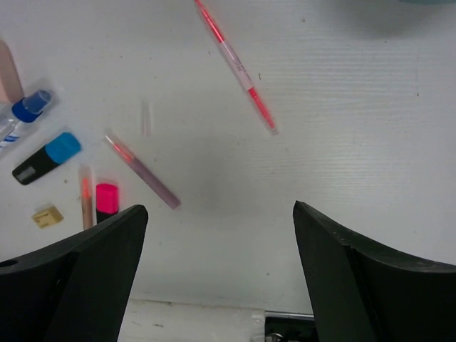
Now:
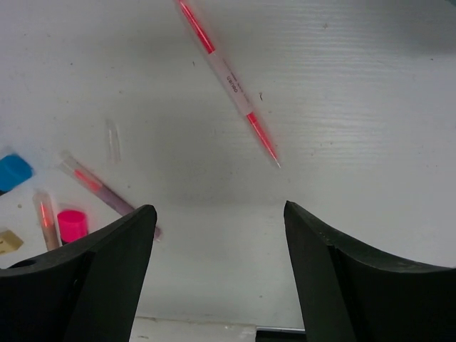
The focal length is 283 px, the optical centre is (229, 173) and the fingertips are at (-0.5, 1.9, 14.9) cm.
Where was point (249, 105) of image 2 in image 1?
[250, 82]
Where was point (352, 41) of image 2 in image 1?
[324, 31]
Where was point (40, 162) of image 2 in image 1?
[88, 139]
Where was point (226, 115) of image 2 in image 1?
[233, 91]
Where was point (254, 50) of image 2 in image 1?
[252, 39]
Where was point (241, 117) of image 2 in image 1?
[244, 92]
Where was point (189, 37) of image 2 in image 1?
[206, 31]
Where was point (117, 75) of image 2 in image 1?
[153, 63]
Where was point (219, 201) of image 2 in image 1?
[229, 171]
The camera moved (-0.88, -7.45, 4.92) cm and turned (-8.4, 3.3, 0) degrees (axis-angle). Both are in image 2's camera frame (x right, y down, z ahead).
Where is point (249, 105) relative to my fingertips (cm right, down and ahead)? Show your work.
Match in image 1: (250, 82)
Lens distortion: small
With the camera's turn undone = (250, 82) rotated by (8.4, -3.3, 0) degrees = (234, 34)
Shift in y = 34 − 105 = -71 px
Pixels from centre = 34 − 173 = -139 px
Depth = (focal length × move down − pixels from centre × move ahead) / shift = (283 × (-7.45) − (-139) × 4.92) / (-71) = (-2108.35 − (-683.88)) / (-71) = -1424.47 / (-71) = 20.1 cm
Right of the camera = (x − centre x) × depth / focal length = (249 − 229) × 20.1 / 283 = 1.4 cm
Down from the camera = (y − centre y) × depth / focal length = (105 − 173) × 20.1 / 283 = -4.8 cm
From the fingertips = (right, down, depth) − fingertips = (1.4, -4.8, 20.1) − (-0.5, 1.9, 14.9) = (1.9, -6.7, 5.2) cm
If I closed now, would that point be between the fingertips? no
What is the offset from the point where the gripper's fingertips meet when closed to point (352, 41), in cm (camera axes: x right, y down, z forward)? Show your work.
Match in image 1: (324, 31)
Lens distortion: small
With the camera's turn undone = (324, 31) rotated by (8.4, -3.3, 0) degrees = (314, -22)
Shift in y = -22 − 41 = -63 px
Pixels from centre = -22 − 173 = -195 px
Depth = (focal length × move down − pixels from centre × move ahead) / shift = (283 × (-7.45) − (-195) × 4.92) / (-63) = (-2108.35 − (-959.4)) / (-63) = -1148.95 / (-63) = 18.2 cm
Right of the camera ≈ 8.1 cm
Down from the camera ≈ -8.6 cm
From the fingertips = (right, down, depth) − fingertips = (8.1, -8.6, 18.2) − (-0.5, 1.9, 14.9) = (8.6, -10.5, 3.3) cm
If I closed now, would that point be between the fingertips? no
